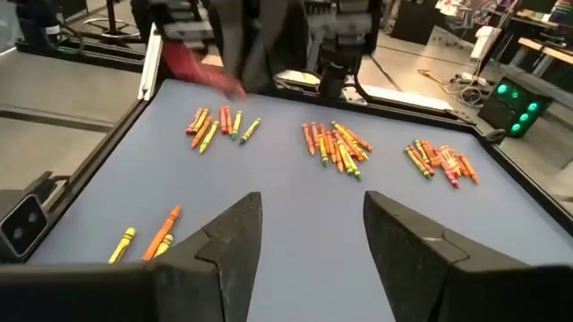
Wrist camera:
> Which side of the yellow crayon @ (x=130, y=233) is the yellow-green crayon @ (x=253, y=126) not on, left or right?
Left.
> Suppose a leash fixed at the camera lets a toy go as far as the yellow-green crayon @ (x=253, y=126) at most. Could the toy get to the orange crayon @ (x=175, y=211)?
Yes.
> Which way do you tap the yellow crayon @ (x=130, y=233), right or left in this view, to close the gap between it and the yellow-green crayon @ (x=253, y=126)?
Right.
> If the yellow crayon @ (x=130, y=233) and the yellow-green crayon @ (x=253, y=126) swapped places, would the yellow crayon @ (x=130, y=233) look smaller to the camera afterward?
Yes.
